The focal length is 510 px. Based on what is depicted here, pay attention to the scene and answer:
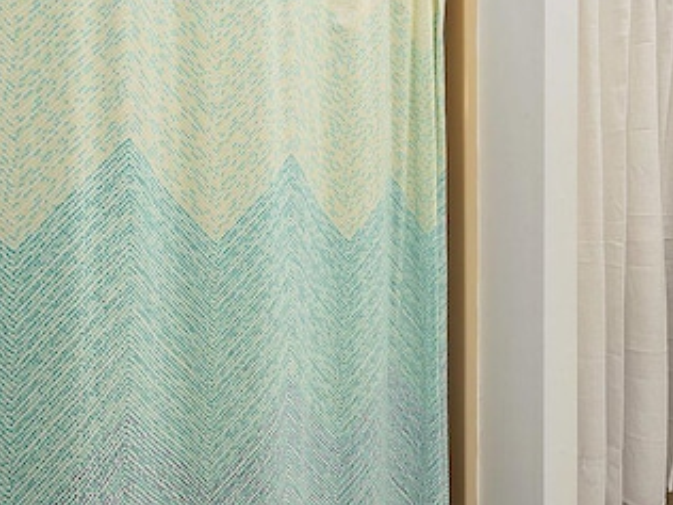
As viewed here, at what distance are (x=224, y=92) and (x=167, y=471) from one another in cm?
56

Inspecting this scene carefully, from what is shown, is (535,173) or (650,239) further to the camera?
(650,239)

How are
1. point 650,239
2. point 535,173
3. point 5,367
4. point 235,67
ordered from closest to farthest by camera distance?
point 5,367 → point 235,67 → point 535,173 → point 650,239

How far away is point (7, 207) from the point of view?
668mm

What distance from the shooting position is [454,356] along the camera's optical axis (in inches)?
43.8

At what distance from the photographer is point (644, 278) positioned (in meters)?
1.32

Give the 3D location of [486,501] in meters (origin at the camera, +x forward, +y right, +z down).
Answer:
(1.09, 0.34, 0.54)

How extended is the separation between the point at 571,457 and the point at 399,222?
23.9 inches

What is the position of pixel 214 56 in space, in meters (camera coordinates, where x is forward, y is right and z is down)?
(0.79, -0.18, -0.30)

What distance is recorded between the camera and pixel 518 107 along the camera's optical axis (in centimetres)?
98

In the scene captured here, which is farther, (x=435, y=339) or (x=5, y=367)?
(x=435, y=339)

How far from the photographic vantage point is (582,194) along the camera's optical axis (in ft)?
3.91

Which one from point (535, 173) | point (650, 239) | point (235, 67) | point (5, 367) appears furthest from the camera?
point (650, 239)

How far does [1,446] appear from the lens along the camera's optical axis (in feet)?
2.21

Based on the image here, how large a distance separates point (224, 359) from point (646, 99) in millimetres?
1279

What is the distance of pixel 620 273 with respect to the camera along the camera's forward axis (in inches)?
49.4

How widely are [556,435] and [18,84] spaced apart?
106 cm

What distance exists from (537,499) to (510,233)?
20.9 inches

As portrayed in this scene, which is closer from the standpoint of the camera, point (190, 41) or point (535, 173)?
point (190, 41)

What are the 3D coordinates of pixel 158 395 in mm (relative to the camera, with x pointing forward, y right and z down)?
(761, -239, 196)

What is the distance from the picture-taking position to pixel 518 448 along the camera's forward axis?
1017mm

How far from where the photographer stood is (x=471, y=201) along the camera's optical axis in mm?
1070

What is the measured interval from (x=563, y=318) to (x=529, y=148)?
353mm
